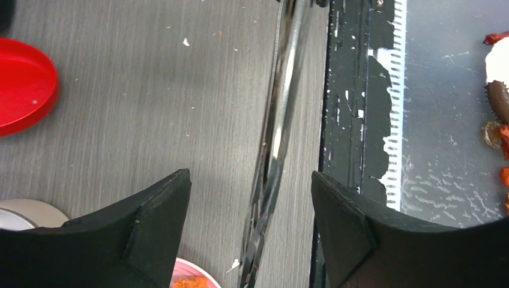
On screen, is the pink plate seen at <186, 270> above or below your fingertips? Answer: below
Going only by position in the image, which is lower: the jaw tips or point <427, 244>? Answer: point <427, 244>
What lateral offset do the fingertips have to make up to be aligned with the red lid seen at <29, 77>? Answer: 23.8 cm left
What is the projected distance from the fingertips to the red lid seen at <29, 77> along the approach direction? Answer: 14.9 cm
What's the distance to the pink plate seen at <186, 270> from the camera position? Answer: 28.7 cm
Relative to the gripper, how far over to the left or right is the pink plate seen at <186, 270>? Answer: 7.3 cm left
